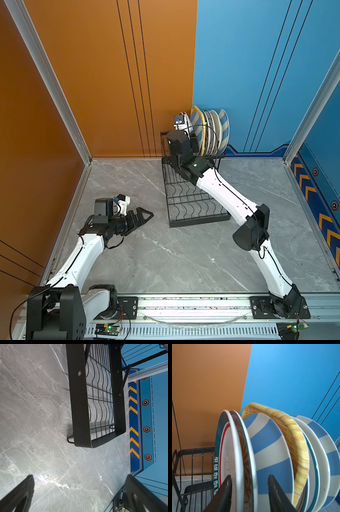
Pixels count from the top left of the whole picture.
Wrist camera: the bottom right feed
- Which way is the yellow plate @ x=297, y=436 from the hand, and how far along each of the hand's axes? (in m)
- right 0.057 m, then up 0.027 m, then forward 0.031 m
